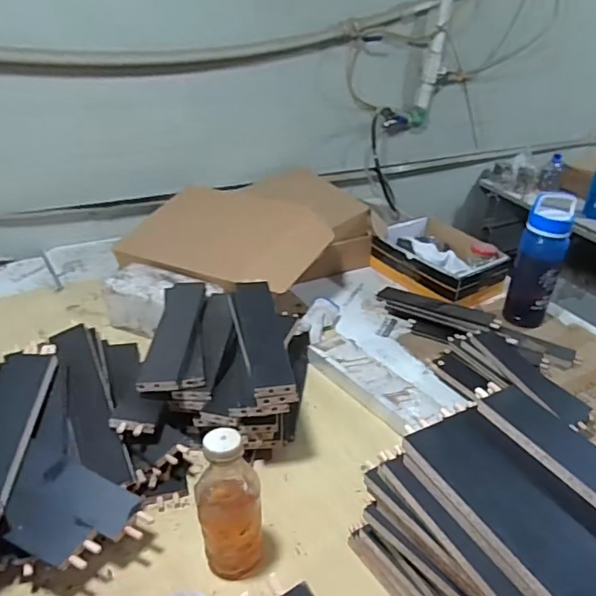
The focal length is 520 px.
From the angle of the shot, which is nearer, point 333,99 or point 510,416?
point 510,416

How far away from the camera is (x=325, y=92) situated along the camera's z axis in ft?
5.344

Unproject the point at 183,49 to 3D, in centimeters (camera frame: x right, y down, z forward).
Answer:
(-25.0, -58.6, 152.7)

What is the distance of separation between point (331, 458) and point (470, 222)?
1.586 meters

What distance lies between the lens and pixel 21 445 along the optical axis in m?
0.686

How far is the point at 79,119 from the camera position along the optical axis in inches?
58.06

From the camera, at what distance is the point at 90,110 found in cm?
148.4

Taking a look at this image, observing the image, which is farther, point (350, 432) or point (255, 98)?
point (255, 98)

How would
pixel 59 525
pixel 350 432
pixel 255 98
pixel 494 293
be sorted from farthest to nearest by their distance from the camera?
pixel 255 98, pixel 494 293, pixel 350 432, pixel 59 525

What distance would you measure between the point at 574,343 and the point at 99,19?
129.6 cm

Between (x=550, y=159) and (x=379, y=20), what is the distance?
85.2 cm

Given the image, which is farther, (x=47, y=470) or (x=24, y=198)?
(x=24, y=198)

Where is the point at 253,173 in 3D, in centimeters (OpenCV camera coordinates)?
(-10.3, -33.9, 169.5)

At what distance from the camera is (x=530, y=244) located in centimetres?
109.3

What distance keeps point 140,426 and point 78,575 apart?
19.1cm

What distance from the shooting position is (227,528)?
564mm

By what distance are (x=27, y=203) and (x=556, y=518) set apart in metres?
1.375

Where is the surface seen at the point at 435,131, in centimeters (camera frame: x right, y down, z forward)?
(47.3, -52.0, 177.8)

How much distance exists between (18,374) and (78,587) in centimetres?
32.2

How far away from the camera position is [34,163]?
1427 millimetres

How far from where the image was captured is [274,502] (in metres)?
0.712

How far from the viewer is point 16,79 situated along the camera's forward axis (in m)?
1.372

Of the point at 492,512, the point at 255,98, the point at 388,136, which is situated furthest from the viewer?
the point at 388,136
